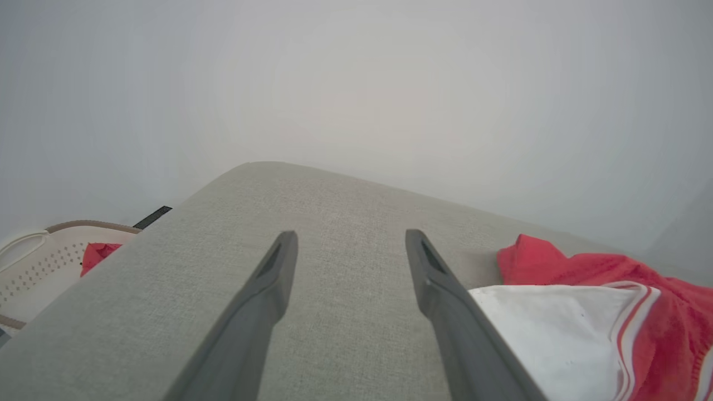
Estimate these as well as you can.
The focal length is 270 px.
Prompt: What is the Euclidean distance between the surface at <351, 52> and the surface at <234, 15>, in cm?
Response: 25.1

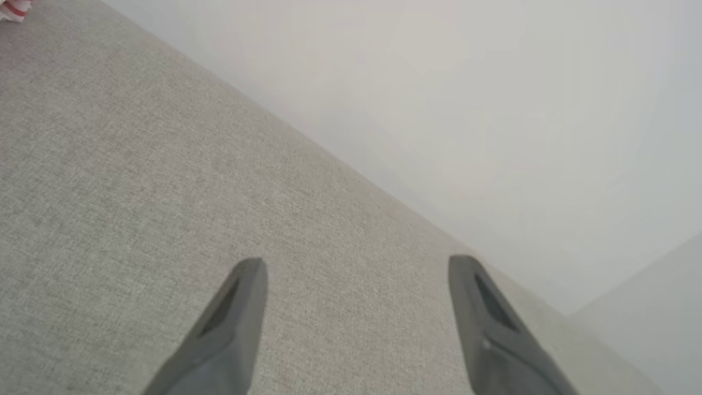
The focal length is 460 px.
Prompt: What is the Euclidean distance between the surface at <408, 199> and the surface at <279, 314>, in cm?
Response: 46.1

